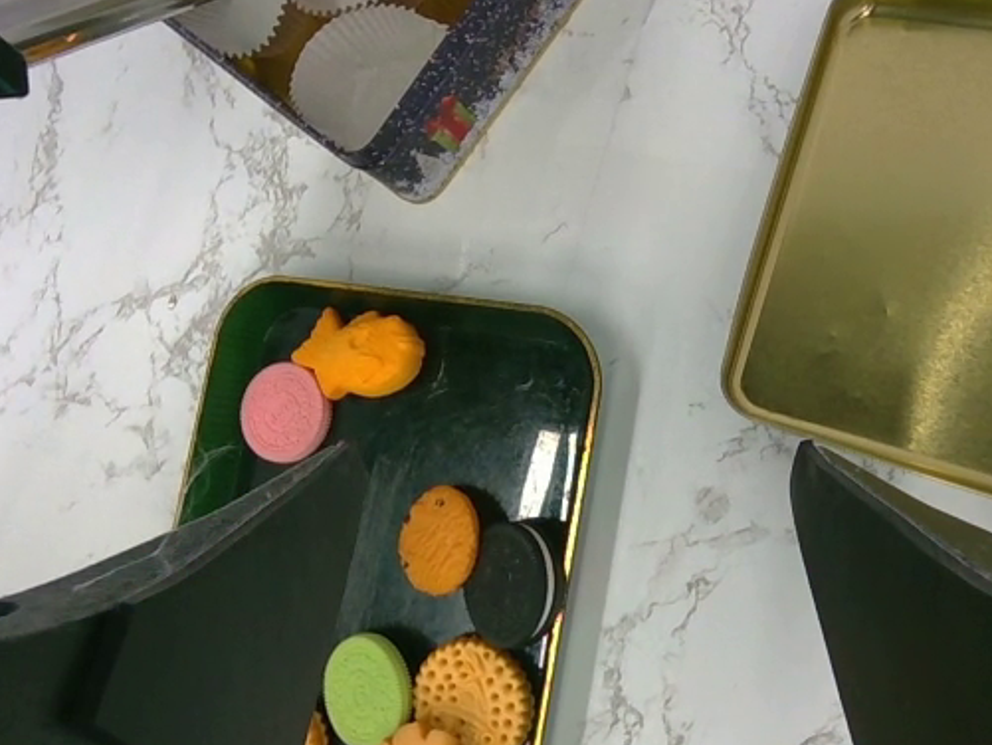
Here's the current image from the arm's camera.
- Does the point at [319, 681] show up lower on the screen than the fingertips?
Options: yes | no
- yes
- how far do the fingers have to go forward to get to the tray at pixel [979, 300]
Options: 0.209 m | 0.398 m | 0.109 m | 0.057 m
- 0.109 m
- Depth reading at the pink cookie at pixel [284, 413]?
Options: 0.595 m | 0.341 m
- 0.341 m
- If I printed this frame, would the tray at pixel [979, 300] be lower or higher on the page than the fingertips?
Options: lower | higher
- higher
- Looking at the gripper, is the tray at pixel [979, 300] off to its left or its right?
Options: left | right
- right
